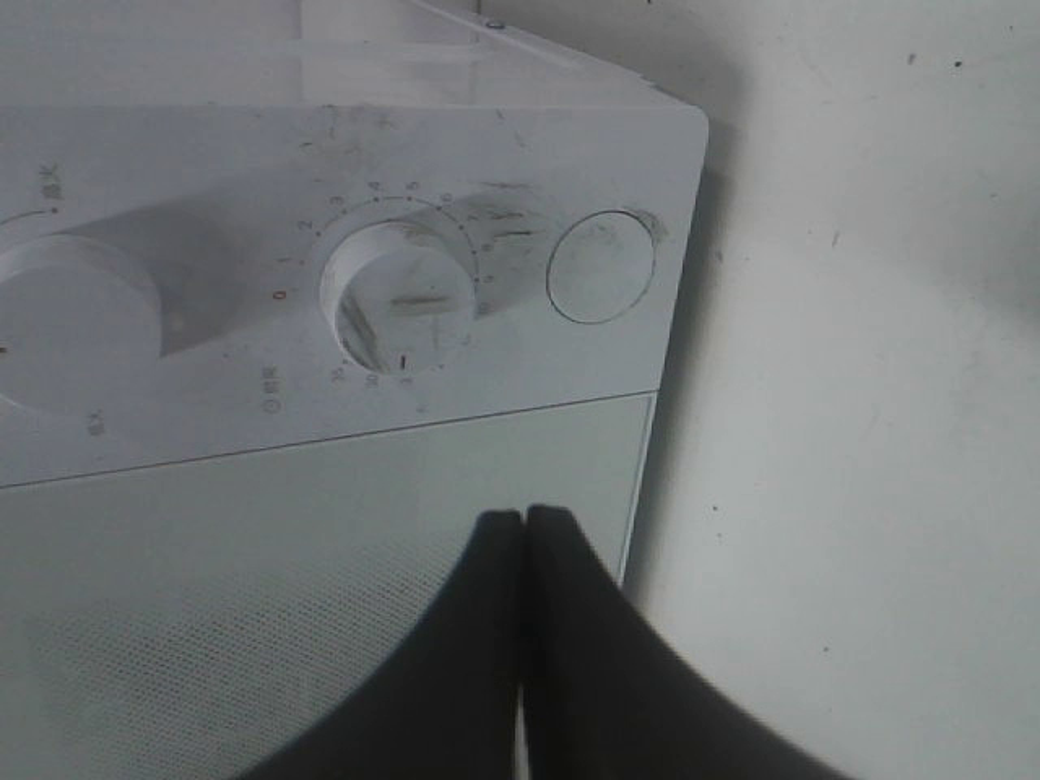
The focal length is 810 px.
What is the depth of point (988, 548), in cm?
17.9
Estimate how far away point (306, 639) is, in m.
0.262
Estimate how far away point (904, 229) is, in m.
0.193
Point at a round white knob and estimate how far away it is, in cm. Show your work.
Location: (398, 299)
Edges: (349, 236), (443, 361)
Size in the image = sqrt((443 - 349)**2 + (361 - 236)**2) = 156 px
True size ~ 4.0 cm
Distance from the camera = focal length * true size / size in the image = 810 * 4.0 / 156 = 20.8 cm
